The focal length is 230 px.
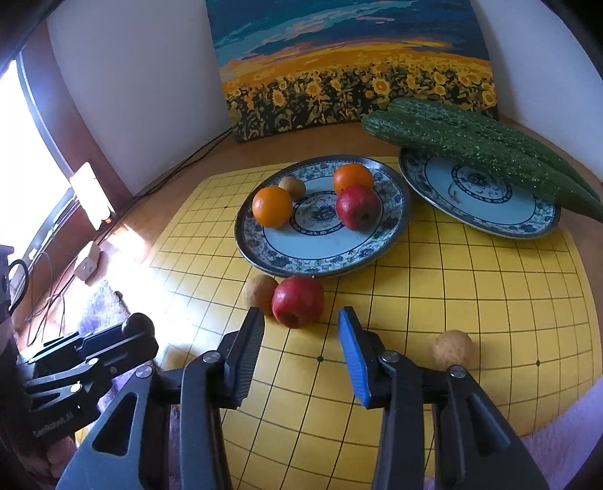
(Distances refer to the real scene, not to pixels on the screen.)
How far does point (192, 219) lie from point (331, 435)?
0.261 meters

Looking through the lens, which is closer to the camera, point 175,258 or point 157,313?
point 157,313

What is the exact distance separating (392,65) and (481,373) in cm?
40.3

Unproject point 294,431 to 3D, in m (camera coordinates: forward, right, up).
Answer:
(0.098, -0.004, -0.096)

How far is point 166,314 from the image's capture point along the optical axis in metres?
0.174

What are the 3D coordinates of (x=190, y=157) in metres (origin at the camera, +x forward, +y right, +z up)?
(0.432, -0.243, 0.208)

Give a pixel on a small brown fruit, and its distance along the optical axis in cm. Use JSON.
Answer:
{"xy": [292, 187], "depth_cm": 20.0}

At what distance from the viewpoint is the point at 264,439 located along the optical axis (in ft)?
0.321

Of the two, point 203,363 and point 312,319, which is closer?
point 203,363

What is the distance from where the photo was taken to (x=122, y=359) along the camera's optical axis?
0.097 meters

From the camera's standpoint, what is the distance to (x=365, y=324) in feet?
0.423

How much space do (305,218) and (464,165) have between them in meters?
0.154

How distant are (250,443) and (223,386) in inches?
2.80

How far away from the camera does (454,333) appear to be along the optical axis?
3.61 inches

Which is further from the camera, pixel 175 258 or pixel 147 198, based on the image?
pixel 147 198

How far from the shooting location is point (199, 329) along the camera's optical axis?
0.514 feet

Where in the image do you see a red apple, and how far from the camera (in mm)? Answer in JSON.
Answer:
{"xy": [298, 302], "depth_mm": 120}

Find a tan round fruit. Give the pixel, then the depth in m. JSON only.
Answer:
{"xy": [259, 292], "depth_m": 0.136}

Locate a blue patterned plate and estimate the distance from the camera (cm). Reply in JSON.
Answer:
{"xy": [302, 245], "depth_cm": 17.7}

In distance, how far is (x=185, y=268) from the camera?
0.205 m

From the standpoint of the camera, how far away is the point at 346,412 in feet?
0.327

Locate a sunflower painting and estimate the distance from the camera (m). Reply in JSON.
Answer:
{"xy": [354, 72], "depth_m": 0.279}
